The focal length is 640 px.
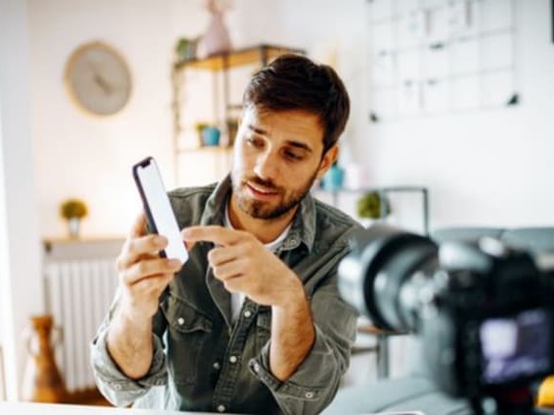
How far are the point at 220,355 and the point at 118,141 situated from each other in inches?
97.1

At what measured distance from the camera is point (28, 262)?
2946mm

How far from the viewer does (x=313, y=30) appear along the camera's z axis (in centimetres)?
313

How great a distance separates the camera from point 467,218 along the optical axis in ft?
8.44

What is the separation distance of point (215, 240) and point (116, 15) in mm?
2898

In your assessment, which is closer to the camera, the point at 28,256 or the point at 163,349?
the point at 163,349

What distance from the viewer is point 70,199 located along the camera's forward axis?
3.27 m

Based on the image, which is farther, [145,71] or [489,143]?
[145,71]

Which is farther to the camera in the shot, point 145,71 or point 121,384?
point 145,71

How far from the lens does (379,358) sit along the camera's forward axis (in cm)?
276

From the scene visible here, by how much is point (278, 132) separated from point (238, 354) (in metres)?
0.42

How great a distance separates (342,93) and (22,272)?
217 cm

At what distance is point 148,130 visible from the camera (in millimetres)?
3598

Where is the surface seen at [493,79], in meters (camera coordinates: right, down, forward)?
(0.85, -0.50, 2.49)

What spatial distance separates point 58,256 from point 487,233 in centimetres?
209

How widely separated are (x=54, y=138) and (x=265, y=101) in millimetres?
2304

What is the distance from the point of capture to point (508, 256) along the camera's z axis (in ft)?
1.64

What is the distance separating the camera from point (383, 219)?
108 inches

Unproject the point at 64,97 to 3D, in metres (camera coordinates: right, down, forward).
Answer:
(-1.08, -0.56, 3.25)

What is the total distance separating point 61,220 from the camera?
3241 mm

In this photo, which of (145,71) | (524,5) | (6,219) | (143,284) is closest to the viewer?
(143,284)

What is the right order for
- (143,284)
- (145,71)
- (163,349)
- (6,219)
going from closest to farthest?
1. (143,284)
2. (163,349)
3. (6,219)
4. (145,71)

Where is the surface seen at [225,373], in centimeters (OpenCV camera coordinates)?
(-10, 31, 119)
